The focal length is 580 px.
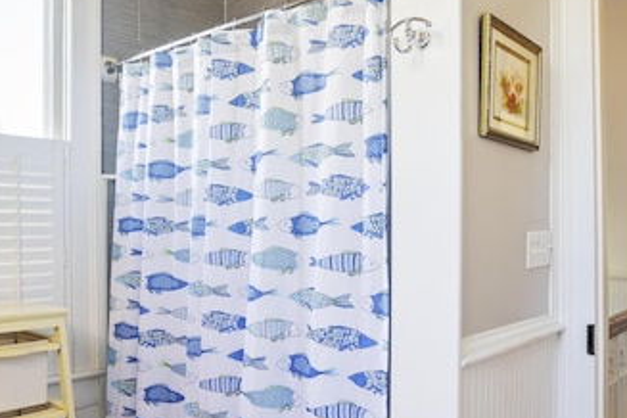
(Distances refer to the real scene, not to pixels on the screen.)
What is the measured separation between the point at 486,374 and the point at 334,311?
1.40ft

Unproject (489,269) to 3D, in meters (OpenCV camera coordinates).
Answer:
(0.47, 0.17, 1.58)

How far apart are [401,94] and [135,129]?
3.98ft

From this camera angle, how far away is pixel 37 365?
5.86 ft

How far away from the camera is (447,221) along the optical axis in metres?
1.41

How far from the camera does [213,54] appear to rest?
1965 millimetres

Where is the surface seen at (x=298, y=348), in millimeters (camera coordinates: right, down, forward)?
(-50, 425, 1727)

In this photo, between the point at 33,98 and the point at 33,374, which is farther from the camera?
the point at 33,98

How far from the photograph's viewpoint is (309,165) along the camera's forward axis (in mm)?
1727

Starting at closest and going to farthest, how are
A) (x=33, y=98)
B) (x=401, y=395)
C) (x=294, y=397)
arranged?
(x=401, y=395), (x=294, y=397), (x=33, y=98)

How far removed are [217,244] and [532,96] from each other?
3.57ft

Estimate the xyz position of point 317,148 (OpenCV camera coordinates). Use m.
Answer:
(0.01, -0.17, 1.70)

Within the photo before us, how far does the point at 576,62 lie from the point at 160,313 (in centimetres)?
167

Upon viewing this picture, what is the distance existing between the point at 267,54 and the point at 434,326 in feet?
3.13

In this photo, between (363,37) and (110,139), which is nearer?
(363,37)

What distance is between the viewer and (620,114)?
4.58 metres

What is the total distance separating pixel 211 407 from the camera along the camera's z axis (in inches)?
75.0

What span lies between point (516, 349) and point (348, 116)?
818mm

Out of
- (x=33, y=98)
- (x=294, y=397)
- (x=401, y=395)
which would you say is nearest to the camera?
(x=401, y=395)

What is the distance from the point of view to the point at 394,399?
1472 millimetres

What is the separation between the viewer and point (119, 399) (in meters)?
2.23

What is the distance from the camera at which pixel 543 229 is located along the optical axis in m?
1.93

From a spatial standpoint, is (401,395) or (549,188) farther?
(549,188)
